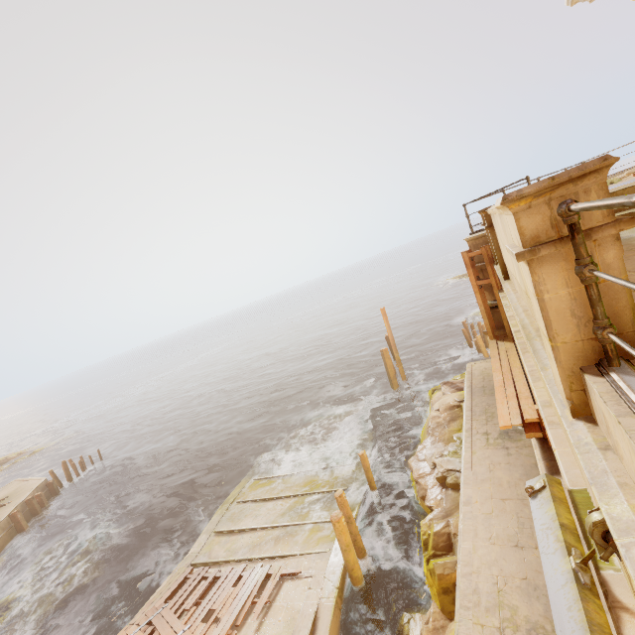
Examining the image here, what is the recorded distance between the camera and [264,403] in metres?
30.3

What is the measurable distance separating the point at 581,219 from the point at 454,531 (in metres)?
8.85

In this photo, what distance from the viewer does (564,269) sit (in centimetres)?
194

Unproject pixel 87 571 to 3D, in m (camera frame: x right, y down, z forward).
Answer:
(-10.65, 11.75, 14.72)

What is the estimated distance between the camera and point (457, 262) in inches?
3088

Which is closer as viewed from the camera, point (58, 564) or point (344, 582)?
point (344, 582)

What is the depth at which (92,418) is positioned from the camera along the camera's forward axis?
58.0m

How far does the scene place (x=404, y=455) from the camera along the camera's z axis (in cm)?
1522

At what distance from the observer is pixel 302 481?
581 inches

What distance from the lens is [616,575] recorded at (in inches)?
75.2

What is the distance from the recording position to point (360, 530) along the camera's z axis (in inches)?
444

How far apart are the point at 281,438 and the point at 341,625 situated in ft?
45.6

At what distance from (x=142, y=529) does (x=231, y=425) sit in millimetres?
11220

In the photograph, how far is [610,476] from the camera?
1640 millimetres

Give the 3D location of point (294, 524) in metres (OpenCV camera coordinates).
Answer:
(-0.88, 7.83, 12.02)

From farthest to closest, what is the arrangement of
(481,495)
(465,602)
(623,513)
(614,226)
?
(481,495) > (465,602) > (614,226) > (623,513)

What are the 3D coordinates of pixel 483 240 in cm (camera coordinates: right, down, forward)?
(500, -231, 955)

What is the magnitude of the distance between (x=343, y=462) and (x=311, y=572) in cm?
565

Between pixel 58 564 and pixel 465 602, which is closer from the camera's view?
pixel 465 602

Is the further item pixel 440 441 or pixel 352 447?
pixel 352 447

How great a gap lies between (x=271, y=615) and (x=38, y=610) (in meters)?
12.4

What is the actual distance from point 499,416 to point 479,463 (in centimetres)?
220

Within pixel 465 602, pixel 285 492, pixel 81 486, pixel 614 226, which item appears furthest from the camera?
pixel 81 486
